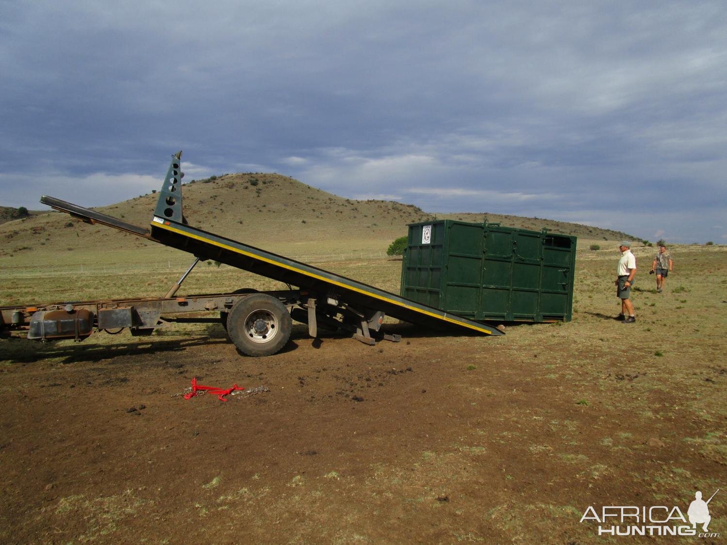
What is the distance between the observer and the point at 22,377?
6895 mm

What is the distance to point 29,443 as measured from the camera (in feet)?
15.2

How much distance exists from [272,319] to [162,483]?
4.49 metres

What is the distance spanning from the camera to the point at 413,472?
3988 mm

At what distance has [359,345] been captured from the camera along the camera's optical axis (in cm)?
913

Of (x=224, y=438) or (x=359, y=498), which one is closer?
(x=359, y=498)

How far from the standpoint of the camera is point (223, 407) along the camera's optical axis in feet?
18.5

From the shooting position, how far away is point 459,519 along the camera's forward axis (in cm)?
333

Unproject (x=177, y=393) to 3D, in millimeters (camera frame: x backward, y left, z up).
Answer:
(-6160, 2350, -1532)

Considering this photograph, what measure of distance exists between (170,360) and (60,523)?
15.6 feet

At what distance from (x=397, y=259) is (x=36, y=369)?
122 feet

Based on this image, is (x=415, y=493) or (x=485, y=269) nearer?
(x=415, y=493)

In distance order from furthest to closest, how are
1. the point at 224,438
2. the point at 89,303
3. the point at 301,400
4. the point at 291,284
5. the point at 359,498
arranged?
the point at 291,284 → the point at 89,303 → the point at 301,400 → the point at 224,438 → the point at 359,498

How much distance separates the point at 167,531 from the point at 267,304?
497 centimetres

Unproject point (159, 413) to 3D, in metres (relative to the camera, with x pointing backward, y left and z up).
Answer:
(-5.44, 2.27, -1.57)

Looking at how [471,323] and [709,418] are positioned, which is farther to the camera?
[471,323]

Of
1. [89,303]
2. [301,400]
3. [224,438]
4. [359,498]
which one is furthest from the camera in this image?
[89,303]

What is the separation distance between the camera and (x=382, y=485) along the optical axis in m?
3.79

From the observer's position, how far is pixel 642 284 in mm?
19516

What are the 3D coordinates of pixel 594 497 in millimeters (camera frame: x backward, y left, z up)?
(-3568, -1695, -1650)

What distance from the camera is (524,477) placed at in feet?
12.7

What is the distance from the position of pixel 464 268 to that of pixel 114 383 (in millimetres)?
6512

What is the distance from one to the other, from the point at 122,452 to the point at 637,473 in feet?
14.5
